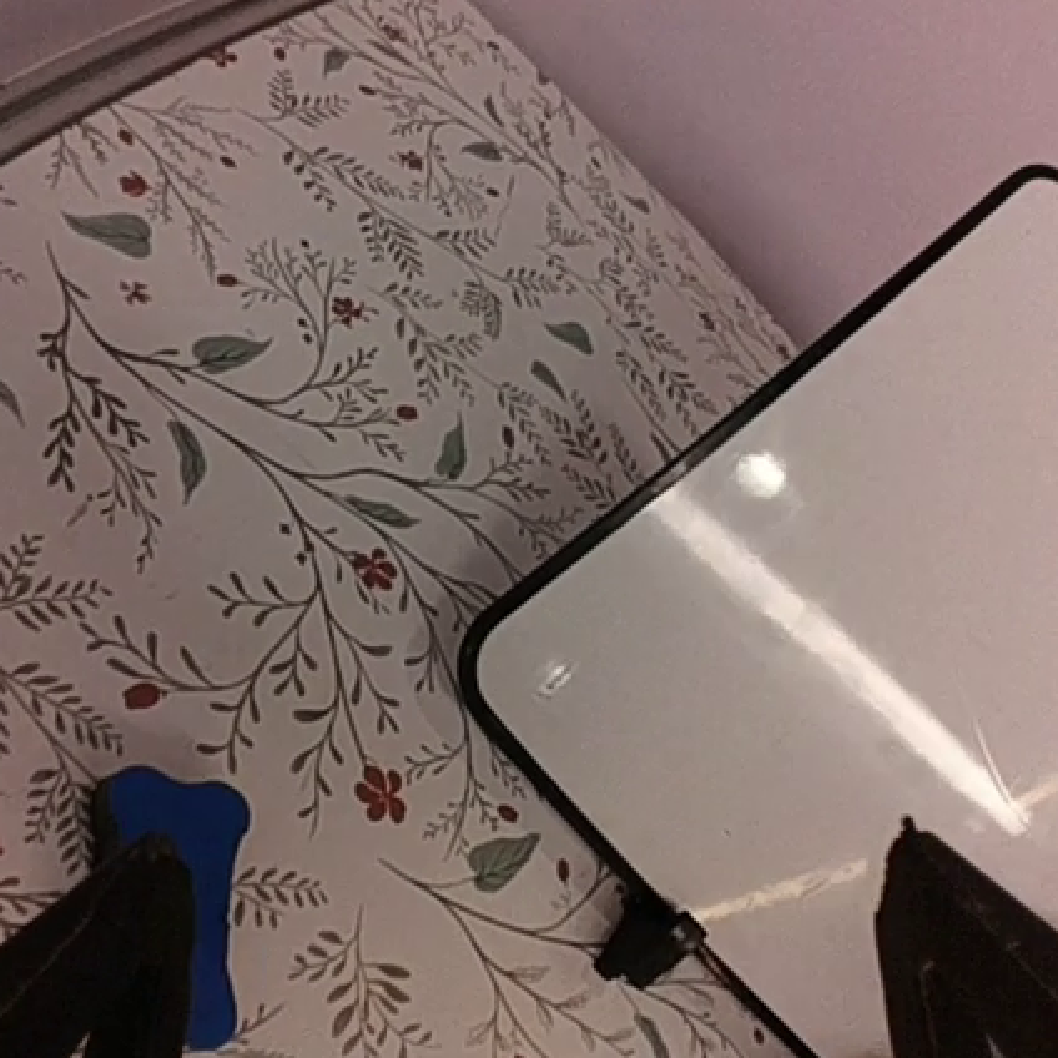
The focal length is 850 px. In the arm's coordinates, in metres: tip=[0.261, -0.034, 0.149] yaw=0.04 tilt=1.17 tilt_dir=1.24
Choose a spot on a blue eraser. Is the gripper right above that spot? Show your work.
Blue eraser: at (205, 817)
Going straight down, the gripper lands at: (167, 894)
Gap right in the image ~ 0.002 m
Gap up in the image ~ 0.021 m
Image right, in the arm's axes = (cos(yaw), sin(yaw)) = (cos(0.04), sin(0.04)) = (0.999, 0.040)
Image up, in the arm's axes = (-sin(yaw), cos(yaw)) = (-0.040, 0.999)
Move = gap right * image right + gap up * image up = 0.002 * (0.999, 0.040) + 0.021 * (-0.040, 0.999) = (0.001, 0.021) m
Target = tip + move = (0.261, -0.034) + (0.001, 0.021) = (0.262, -0.013) m
Distance to move = sqrt(0.001**2 + 0.021**2) = 0.021 m
Lined up (within 0.02 m)? 0.021 >= 0.02, so no
